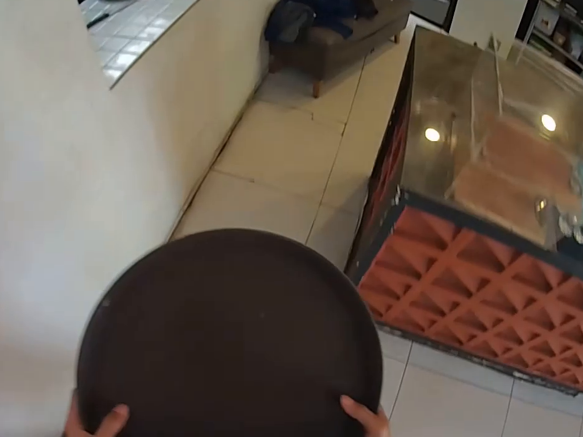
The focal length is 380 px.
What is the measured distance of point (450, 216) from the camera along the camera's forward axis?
2.898 ft

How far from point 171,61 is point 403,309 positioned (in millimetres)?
1260

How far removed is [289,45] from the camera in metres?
2.050

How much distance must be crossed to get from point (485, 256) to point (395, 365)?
0.735 meters

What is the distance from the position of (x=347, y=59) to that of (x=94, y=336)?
2216 mm

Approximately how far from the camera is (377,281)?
134.2cm

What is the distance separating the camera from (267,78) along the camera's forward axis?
2.293 metres

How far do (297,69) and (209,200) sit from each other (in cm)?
105.9

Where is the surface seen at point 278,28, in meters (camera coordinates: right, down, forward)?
(-0.028, -1.091, 2.022)

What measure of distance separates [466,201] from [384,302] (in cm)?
76.7

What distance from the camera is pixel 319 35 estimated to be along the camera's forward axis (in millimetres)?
1961

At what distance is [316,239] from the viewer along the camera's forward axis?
1787 mm

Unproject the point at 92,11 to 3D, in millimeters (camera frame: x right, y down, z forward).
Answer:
(-706, -817, 1163)

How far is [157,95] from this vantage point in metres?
1.217

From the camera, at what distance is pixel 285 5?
78.81 inches

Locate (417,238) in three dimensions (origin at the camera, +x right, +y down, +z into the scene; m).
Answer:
(0.356, 0.052, 1.036)

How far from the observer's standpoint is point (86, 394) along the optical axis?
33.6 centimetres
